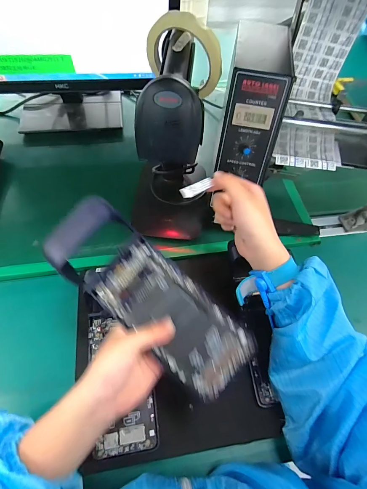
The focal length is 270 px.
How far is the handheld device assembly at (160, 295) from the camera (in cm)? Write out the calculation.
Opposite edges: (63, 218), (233, 376)
Real size: about 23.3 cm
Size in the image = sqrt((233 - 63)^2 + (376 - 218)^2) = 232 px
Depth = focal length * real size / size in the image = 270 * 23.3 / 232 = 27.1 cm
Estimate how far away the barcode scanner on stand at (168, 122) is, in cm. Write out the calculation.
Opposite edges: (170, 31), (168, 239)
Real size: about 29.0 cm
Size in the image = sqrt((170 - 168)^2 + (239 - 31)^2) = 208 px
Depth = focal length * real size / size in the image = 270 * 29.0 / 208 = 37.6 cm
